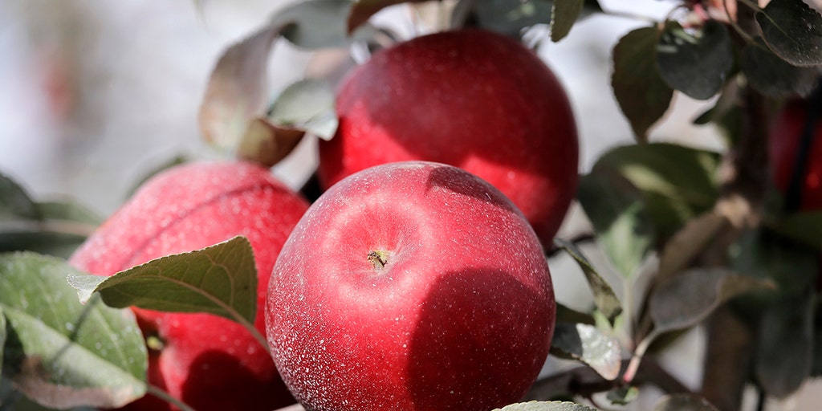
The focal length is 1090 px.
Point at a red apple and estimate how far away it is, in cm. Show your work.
Location: (461, 118)
Opposite edges: (340, 89), (577, 145)
Apparent size = sqrt((577 - 340)^2 + (145 - 89)^2) = 244 px
Real size: about 7.7 cm
Depth = focal length * real size / apparent size = 1090 * 7.7 / 244 = 34.4 cm
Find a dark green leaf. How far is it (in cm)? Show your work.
Location: (183, 282)
Opposite edges: (75, 287), (255, 278)
Apparent size = sqrt((255 - 75)^2 + (287 - 278)^2) = 180 px
Real size: about 5.0 cm
Depth = focal length * real size / apparent size = 1090 * 5.0 / 180 = 30.3 cm
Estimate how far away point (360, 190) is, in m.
0.282
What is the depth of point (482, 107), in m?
0.340
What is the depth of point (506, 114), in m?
0.341
